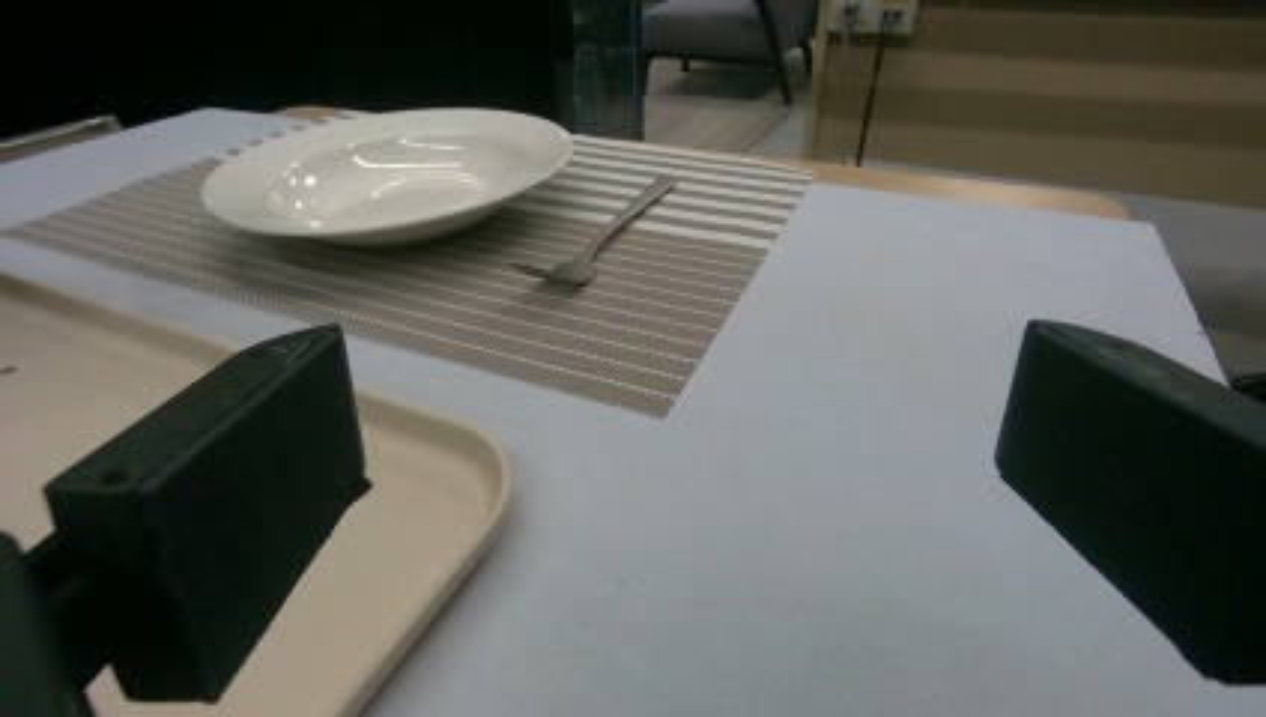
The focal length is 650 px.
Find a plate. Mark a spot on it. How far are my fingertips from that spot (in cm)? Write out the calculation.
Where the fingertips would meet: at (683, 396), depth: about 11.2 cm
Plate: at (389, 168), depth: about 44.6 cm
Ahead = object depth - fingertip depth = 44.6 - 11.2 = 33.4 cm
Right of the fingertips: about -17.6 cm
Down from the fingertips: about -13.7 cm
Total distance = sqrt(ahead^2 + right^2 + down^2) = sqrt(33.4^2 + (-17.6)^2 + (-13.7)^2) = 40.2 cm
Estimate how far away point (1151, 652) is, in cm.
16.2
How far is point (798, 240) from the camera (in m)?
0.36
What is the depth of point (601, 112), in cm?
188.1
